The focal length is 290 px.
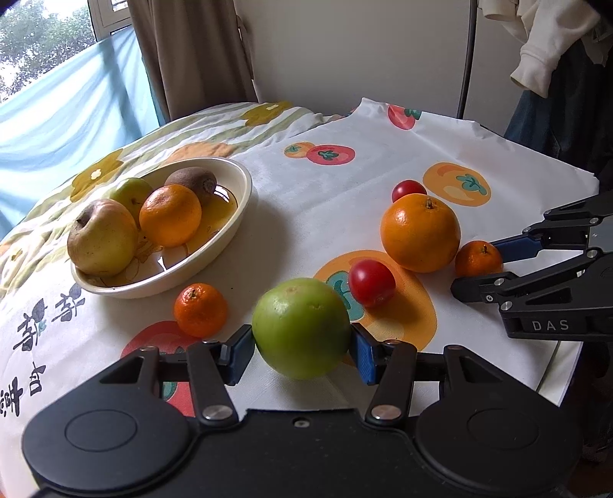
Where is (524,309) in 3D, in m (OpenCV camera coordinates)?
(0.105, 0.021, 0.104)

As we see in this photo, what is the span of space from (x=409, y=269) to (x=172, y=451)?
0.609 feet

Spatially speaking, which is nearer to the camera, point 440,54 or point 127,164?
point 440,54

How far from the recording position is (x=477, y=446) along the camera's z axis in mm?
43

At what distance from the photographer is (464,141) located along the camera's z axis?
11.57 inches

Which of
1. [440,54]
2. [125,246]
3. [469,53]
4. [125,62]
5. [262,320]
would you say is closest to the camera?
[262,320]

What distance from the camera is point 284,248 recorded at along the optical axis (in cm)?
23.9

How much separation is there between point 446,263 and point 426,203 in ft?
0.15

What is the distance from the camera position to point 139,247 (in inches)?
9.94

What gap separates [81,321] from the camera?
0.678 ft

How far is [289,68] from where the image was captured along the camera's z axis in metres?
1.06

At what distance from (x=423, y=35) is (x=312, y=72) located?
0.54 m

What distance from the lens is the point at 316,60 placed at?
937 mm

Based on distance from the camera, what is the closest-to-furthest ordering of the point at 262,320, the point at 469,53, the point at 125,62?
the point at 262,320 → the point at 469,53 → the point at 125,62

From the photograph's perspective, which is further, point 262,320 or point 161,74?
point 161,74

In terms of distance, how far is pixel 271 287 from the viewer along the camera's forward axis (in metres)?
0.21

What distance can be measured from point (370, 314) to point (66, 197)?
1.21 metres

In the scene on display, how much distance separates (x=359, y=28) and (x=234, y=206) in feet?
2.98

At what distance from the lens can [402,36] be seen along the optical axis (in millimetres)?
630

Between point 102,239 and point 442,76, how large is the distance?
914mm

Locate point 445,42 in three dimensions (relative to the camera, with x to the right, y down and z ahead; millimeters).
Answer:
(409, -639, 548)

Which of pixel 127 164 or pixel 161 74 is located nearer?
pixel 127 164

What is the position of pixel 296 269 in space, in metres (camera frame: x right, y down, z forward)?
(-0.005, 0.002, 0.223)
